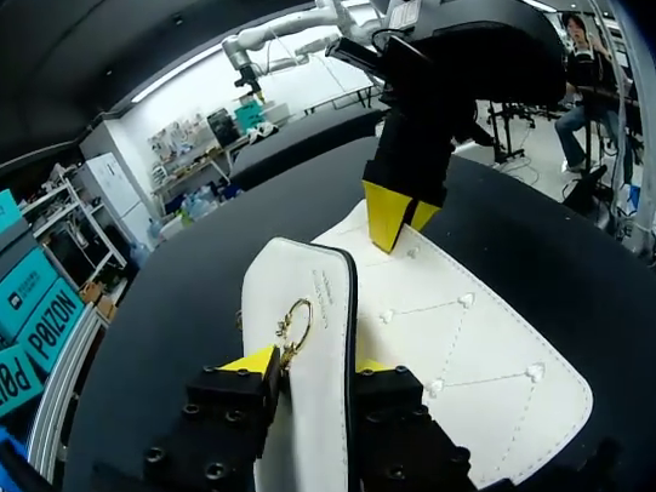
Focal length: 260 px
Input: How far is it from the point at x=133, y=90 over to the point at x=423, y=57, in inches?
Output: About 203.6 in.
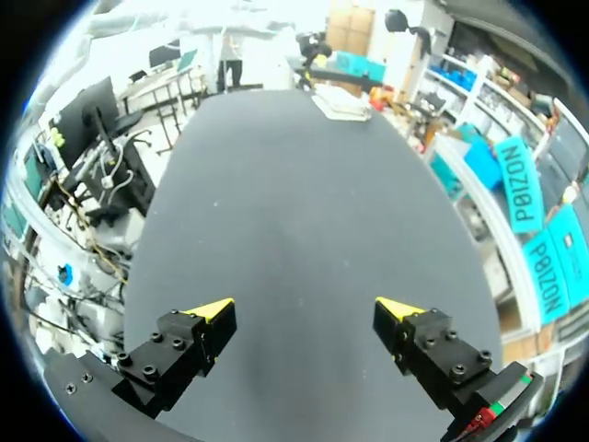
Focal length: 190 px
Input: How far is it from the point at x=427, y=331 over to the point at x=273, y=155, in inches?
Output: About 16.1 in.
